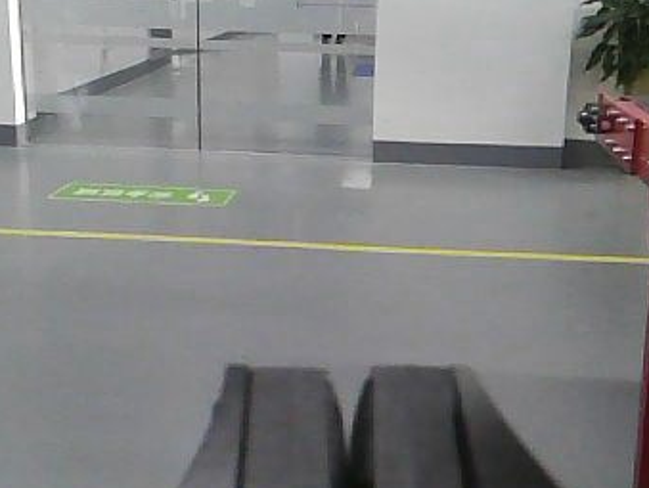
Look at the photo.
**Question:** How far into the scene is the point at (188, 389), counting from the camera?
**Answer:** 2.201 m

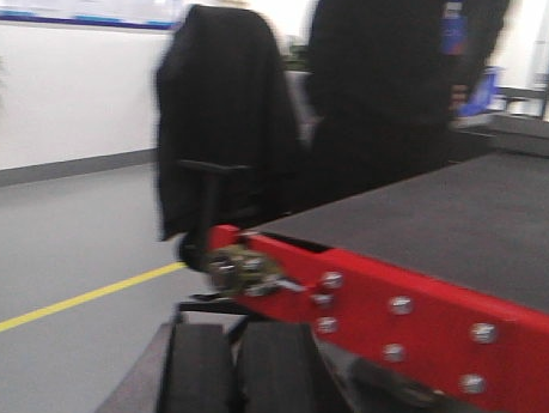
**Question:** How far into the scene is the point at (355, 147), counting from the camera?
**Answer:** 1.485 m

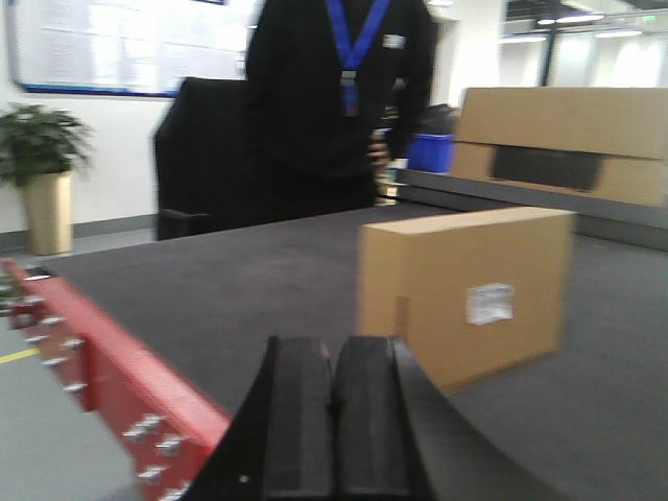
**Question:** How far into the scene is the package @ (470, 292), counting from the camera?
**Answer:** 0.459 m

